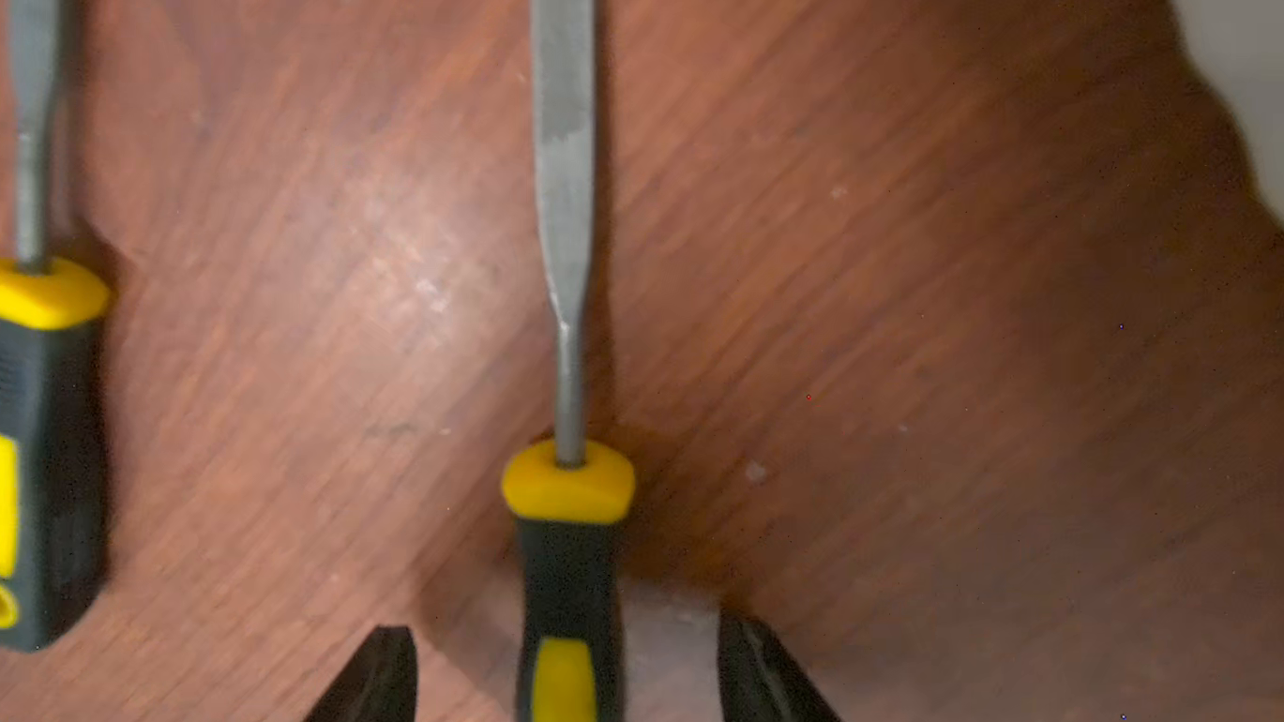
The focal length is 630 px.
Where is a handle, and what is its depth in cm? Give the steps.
Location: (35, 461)
Opposite edges: (29, 275), (43, 647)
Apparent size = sqrt((43 - 29)**2 + (647 - 275)**2) = 372 px
True size ~ 5.6 cm
Distance from the camera = focal length * true size / apparent size = 630 * 5.6 / 372 = 9.5 cm
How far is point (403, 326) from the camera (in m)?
0.087
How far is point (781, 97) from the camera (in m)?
0.073
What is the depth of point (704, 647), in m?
0.095
